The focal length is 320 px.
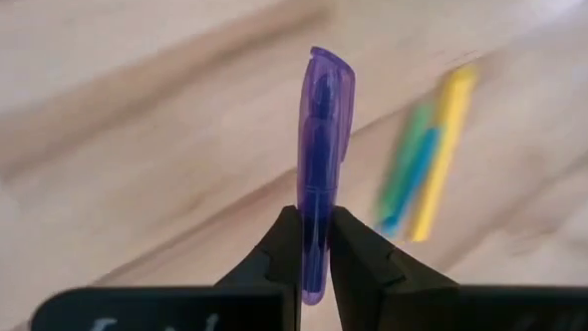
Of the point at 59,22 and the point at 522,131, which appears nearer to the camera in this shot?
the point at 59,22

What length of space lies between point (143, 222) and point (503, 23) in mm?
305

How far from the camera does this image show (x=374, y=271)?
65mm

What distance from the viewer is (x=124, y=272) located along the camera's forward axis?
0.17 meters

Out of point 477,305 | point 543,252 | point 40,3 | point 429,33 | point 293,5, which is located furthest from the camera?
point 543,252

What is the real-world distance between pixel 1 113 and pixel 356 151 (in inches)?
7.64

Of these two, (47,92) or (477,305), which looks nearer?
(477,305)

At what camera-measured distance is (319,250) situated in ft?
0.32

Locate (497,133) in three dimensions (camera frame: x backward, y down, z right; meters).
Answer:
(-0.271, -0.027, 0.170)

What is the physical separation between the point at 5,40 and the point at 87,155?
61mm

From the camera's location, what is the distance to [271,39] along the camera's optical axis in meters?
0.19

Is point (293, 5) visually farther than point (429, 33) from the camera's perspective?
No

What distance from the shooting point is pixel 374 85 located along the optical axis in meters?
0.22

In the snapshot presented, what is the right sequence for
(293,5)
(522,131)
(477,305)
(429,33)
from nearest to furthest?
(477,305) < (293,5) < (429,33) < (522,131)

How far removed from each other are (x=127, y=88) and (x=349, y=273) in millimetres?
148

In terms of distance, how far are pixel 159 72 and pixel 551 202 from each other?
13.95 inches

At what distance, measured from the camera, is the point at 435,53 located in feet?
0.79

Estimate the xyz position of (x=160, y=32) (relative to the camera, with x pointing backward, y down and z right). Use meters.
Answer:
(-0.169, -0.070, -0.071)

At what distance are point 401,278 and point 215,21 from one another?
169 mm

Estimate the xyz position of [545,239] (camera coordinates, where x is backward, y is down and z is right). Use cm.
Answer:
(-30.9, 7.1, 24.0)

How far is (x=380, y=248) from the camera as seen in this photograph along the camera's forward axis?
0.07 meters

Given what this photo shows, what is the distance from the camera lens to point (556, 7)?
0.28m

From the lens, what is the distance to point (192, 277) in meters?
0.19
